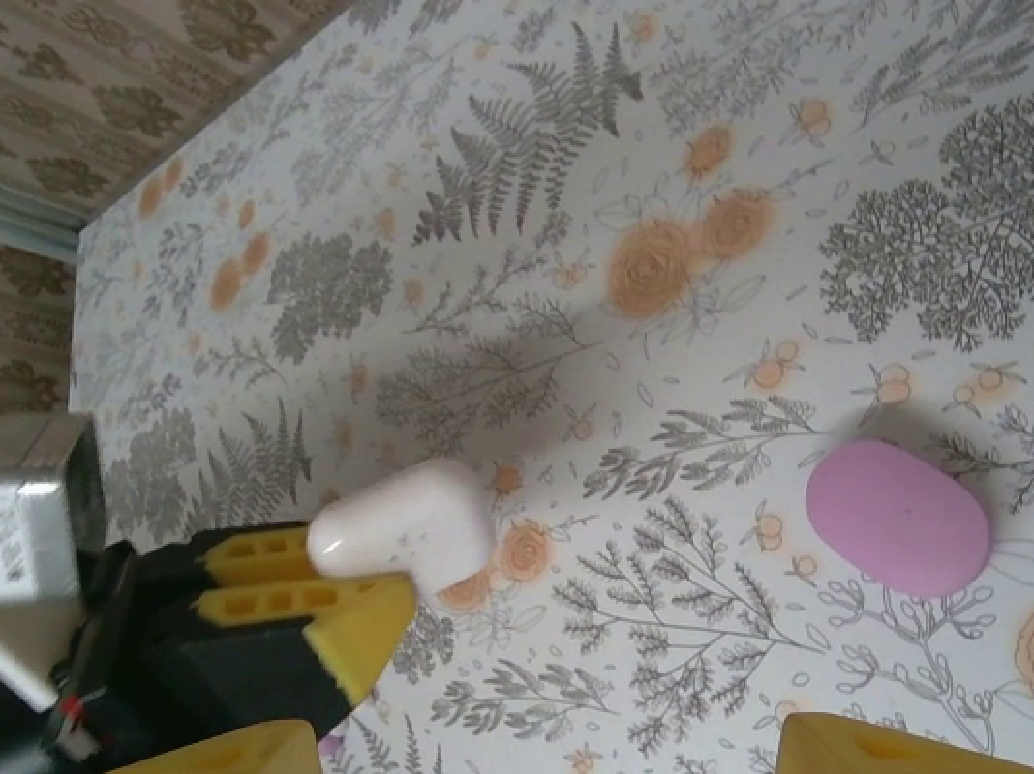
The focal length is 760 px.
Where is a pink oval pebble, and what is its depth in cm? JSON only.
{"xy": [885, 507], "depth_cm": 24.4}
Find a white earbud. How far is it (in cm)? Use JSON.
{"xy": [421, 523], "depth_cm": 24.0}
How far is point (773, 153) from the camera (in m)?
0.309
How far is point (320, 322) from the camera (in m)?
0.486
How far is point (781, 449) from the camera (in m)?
0.293
